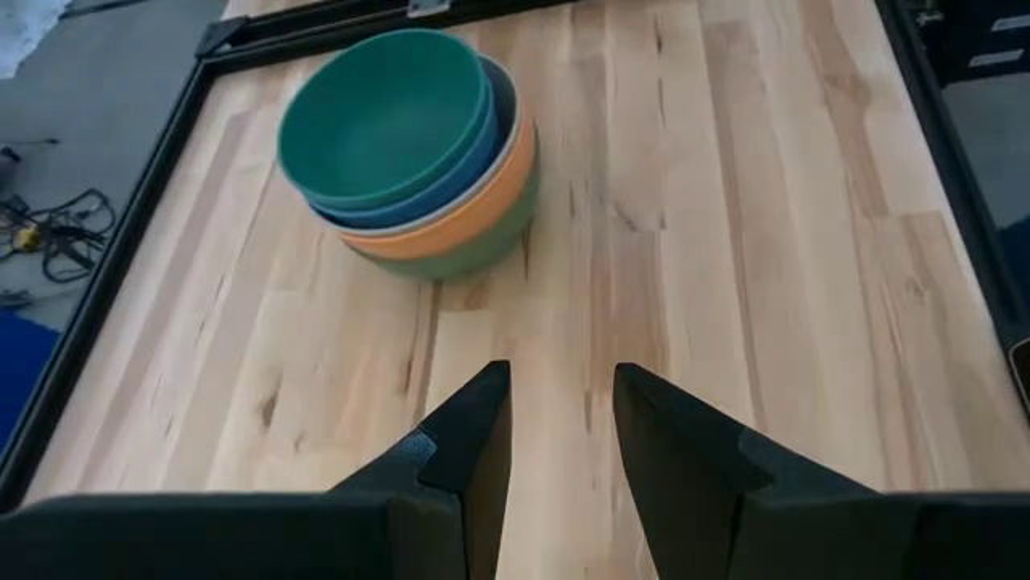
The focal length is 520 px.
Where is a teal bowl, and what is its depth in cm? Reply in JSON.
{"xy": [383, 118], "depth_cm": 39.6}
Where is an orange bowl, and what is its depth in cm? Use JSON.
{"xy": [424, 242], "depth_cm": 33.7}
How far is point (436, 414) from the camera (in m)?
0.079
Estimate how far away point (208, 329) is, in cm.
47.0
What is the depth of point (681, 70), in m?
0.463
